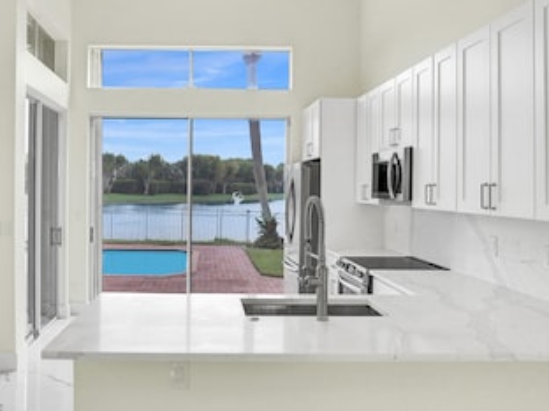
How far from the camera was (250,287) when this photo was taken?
706cm

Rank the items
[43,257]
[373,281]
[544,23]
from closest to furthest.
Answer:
[544,23] → [373,281] → [43,257]

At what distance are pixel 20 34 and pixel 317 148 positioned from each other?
8.67 feet

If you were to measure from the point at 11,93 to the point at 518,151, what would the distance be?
351cm

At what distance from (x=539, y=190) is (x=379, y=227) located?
10.8 feet

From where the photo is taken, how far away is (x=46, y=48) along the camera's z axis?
243 inches

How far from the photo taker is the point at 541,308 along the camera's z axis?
306 centimetres

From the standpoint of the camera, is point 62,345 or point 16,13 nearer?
point 62,345

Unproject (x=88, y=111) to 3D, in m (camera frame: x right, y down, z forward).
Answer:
(-1.90, -0.96, 6.77)

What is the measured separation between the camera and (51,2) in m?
5.83

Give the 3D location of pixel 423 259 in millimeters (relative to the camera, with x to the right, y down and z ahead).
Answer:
(1057, 383, 5009)

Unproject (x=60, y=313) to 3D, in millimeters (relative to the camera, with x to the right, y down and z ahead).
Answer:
(-2145, 1084, 6645)

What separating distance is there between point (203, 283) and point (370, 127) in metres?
2.63

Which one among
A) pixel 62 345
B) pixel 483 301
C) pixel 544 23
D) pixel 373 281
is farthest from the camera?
pixel 373 281

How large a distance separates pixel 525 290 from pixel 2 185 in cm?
349

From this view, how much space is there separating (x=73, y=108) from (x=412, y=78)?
3824 millimetres

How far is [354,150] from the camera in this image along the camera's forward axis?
19.4 feet

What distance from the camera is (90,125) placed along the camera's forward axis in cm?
686

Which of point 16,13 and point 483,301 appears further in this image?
point 16,13

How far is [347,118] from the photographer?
232 inches

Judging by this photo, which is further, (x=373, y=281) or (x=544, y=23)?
(x=373, y=281)

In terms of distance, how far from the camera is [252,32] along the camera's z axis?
22.8 ft

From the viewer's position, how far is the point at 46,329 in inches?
243
